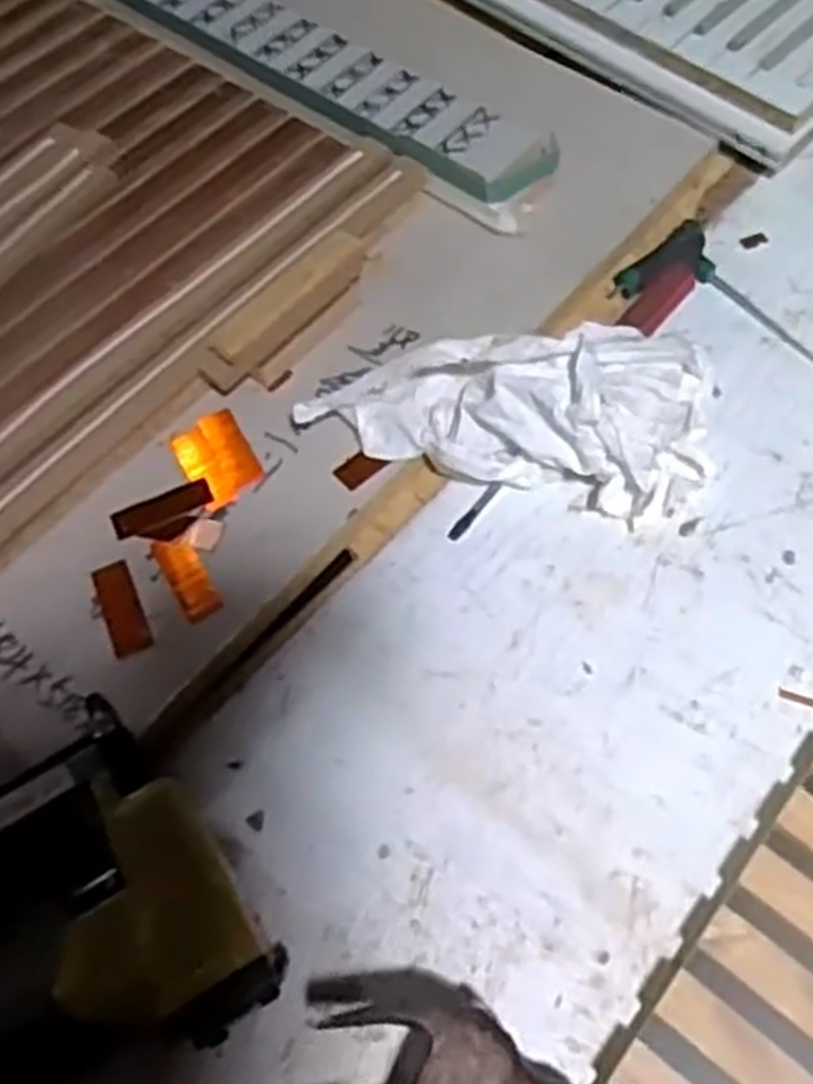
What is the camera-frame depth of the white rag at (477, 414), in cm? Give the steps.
Edge pixels: (294, 406), (684, 511)
True size across the view ≈ 21.8 cm
Size in pixels = √((684 − 294)² + (511 − 406)²) = 404 px
Focal length ≈ 1030 px
Distance = focal length × true size ÷ size in pixels = 1030 × 21.8 ÷ 404 = 55.6 cm
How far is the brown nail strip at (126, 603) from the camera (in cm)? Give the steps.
Edge pixels: (103, 566), (136, 654)
True size across the view ≈ 4.7 cm
Size in pixels = √((136 − 103)² + (654 − 566)²) = 94 px
Distance = focal length × true size ÷ size in pixels = 1030 × 4.7 ÷ 94 = 51.5 cm
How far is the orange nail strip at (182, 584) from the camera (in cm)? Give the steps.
Edge pixels: (160, 541), (203, 620)
True size across the view ≈ 4.6 cm
Size in pixels = √((203 − 160)² + (620 − 541)²) = 90 px
Distance = focal length × true size ÷ size in pixels = 1030 × 4.6 ÷ 90 = 52.6 cm
